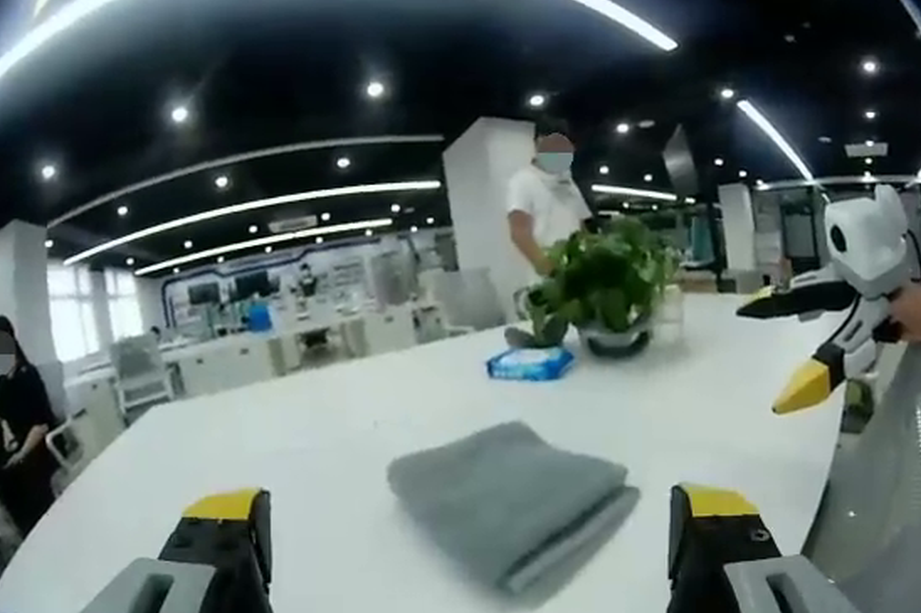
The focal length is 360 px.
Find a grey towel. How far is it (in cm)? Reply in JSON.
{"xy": [508, 502], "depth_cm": 28.7}
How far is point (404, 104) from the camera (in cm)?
311.9
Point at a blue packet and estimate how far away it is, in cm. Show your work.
Position in the image: (515, 365)
Edges: (486, 364), (572, 364)
Apparent size = 572 - 486 = 86 px
Real size ≈ 18.4 cm
Distance = focal length · real size / apparent size = 360 · 18.4 / 86 = 77.0 cm
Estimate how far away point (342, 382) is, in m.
0.91
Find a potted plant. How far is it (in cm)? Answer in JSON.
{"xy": [609, 277], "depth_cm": 69.4}
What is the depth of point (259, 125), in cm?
261.3
